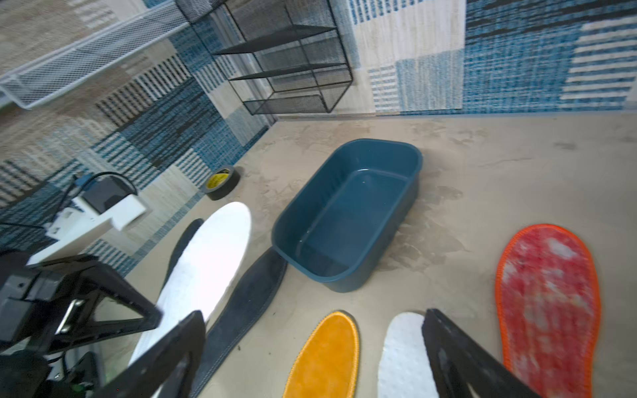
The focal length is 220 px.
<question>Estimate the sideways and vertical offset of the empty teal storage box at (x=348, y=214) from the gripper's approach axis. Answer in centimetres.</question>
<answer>Go 5.7 cm to the right and 11.4 cm down.</answer>
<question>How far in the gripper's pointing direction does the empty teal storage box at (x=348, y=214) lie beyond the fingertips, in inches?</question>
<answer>Close to 11.1 in.</answer>
